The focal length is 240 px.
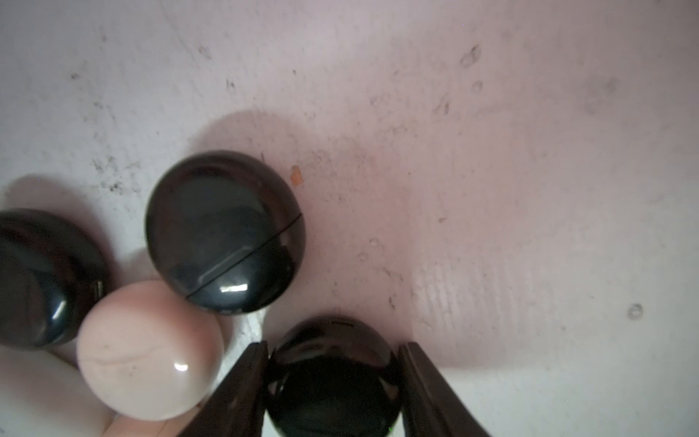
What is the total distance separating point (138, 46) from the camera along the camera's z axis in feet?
0.252

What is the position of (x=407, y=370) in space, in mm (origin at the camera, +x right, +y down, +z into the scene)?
(22, 45, 78)

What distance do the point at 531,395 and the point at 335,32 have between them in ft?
0.462

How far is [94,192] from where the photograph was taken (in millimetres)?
89

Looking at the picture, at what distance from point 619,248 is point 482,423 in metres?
0.080

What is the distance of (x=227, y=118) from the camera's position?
80 millimetres

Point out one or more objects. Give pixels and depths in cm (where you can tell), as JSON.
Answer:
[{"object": "white table", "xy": [491, 152], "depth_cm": 7.7}, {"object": "gripped black case", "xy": [332, 390]}]

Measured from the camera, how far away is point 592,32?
0.068 meters

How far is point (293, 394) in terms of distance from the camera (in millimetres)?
75

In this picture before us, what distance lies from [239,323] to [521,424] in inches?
4.76

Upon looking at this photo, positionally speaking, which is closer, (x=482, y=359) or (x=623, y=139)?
(x=623, y=139)

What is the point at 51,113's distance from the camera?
8.3 cm

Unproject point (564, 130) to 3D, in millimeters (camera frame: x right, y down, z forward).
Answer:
(69, -25, 74)

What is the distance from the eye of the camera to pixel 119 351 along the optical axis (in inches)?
3.41

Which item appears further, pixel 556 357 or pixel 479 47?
pixel 556 357

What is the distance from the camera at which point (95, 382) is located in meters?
0.089

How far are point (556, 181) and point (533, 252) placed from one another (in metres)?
0.023
